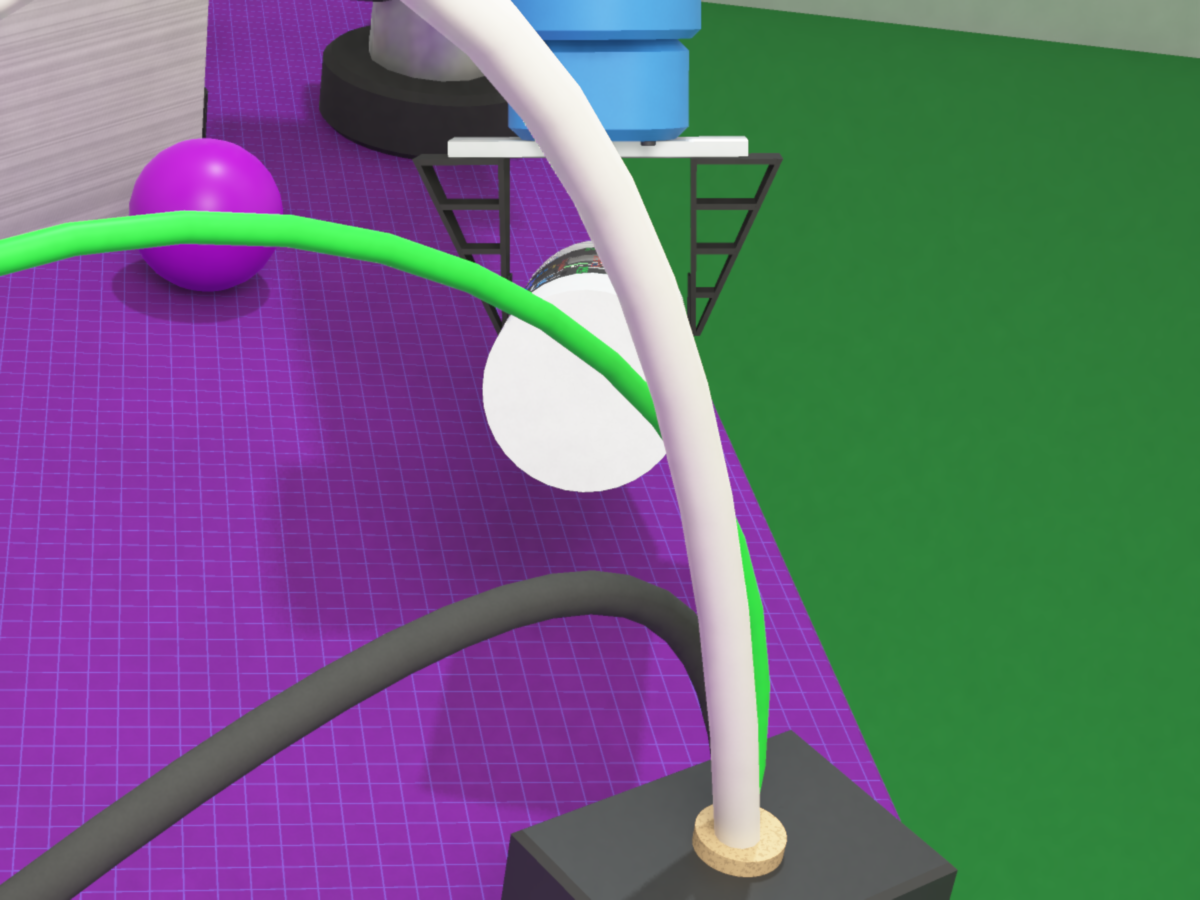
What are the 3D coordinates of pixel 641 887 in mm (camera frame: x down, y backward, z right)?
(110, -556, 10)

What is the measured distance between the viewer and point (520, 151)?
0.74 m

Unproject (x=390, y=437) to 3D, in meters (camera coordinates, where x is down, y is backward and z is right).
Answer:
(-0.005, -0.841, -0.080)

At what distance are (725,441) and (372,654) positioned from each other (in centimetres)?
42.9

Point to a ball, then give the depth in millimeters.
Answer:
(205, 189), 887 millimeters

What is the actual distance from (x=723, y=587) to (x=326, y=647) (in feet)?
0.81

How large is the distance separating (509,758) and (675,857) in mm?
122

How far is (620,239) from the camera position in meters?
0.42

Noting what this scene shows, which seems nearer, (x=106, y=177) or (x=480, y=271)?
(x=480, y=271)

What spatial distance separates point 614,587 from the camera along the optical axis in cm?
51.3

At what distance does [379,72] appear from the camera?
108.1 centimetres

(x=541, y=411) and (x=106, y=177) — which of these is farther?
(x=106, y=177)

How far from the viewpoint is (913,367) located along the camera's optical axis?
305.8 centimetres

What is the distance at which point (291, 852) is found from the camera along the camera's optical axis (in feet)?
2.06

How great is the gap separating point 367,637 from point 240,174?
0.831ft

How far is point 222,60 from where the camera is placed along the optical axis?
116.3cm

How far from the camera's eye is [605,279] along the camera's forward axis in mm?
665

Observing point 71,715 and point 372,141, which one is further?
point 372,141
